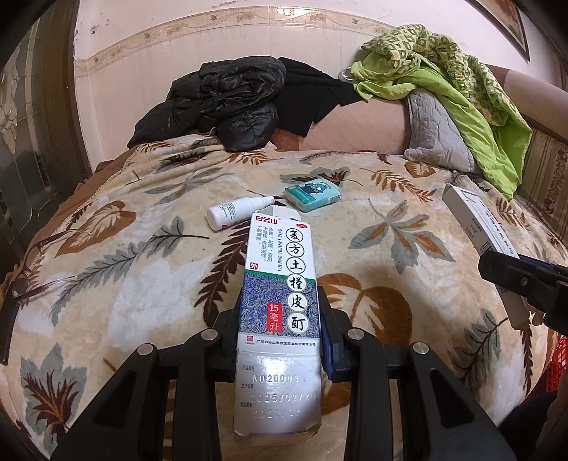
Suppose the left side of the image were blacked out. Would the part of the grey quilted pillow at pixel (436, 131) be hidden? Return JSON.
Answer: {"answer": "no"}
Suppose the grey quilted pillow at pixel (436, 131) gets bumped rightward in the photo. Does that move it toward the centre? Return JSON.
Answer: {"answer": "no"}
